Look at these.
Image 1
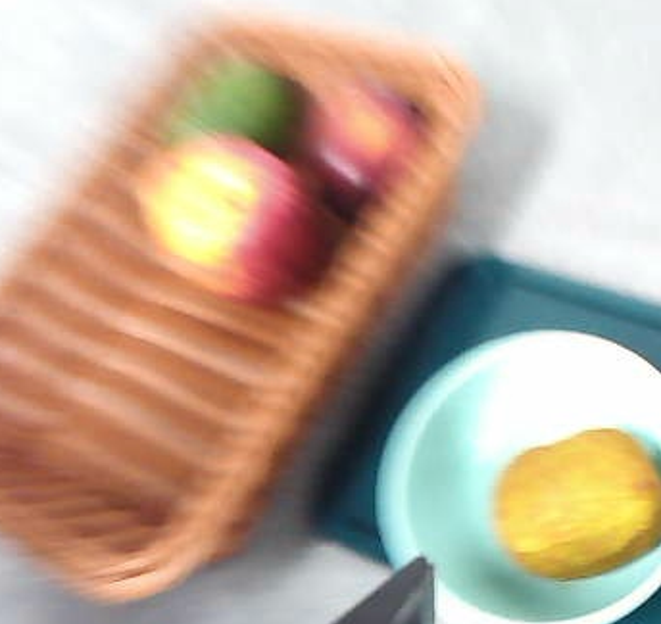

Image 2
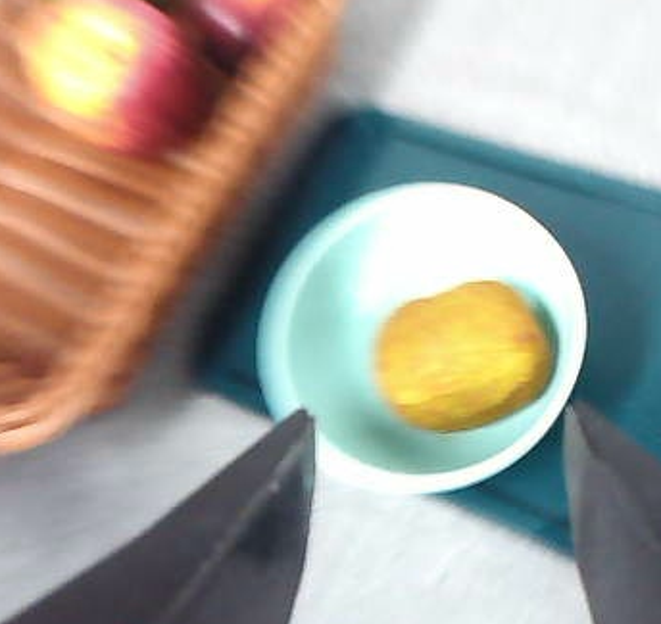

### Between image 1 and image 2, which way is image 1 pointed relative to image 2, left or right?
Left

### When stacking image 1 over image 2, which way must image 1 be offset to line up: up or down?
Up

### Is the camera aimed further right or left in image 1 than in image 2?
Left

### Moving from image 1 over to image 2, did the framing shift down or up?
Down

